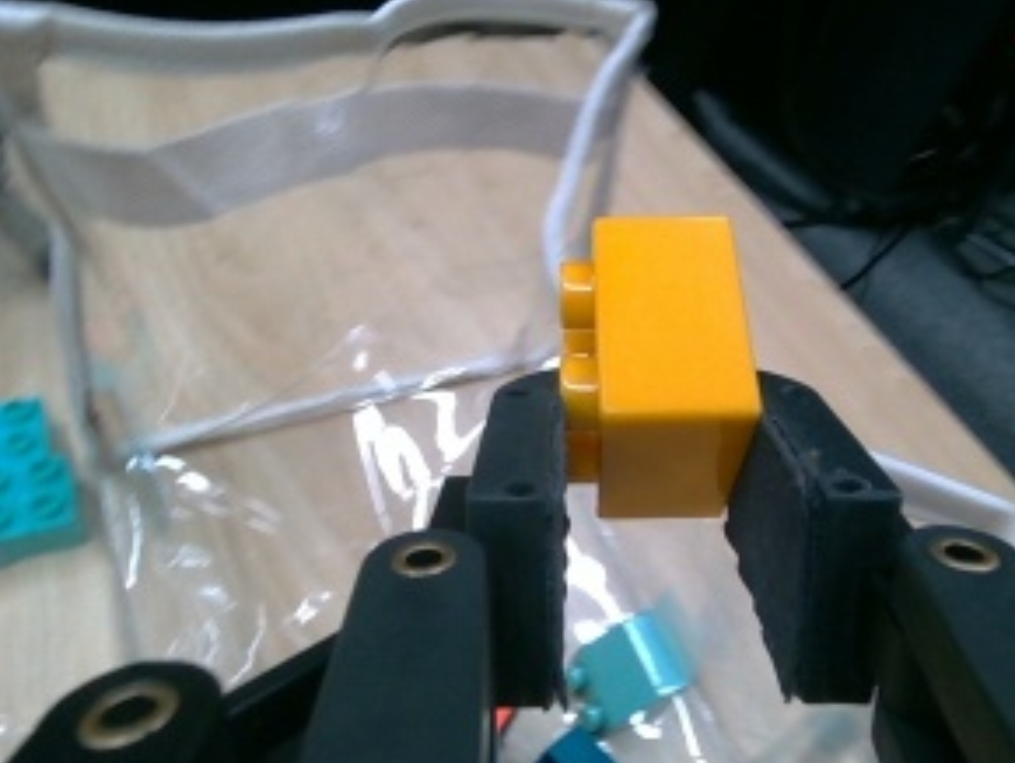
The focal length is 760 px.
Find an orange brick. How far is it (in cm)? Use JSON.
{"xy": [663, 365], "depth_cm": 9.4}
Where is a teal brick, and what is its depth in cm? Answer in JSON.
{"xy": [631, 659], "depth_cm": 28.2}
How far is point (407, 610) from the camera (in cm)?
6.0
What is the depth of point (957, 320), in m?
1.57
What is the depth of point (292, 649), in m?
0.28
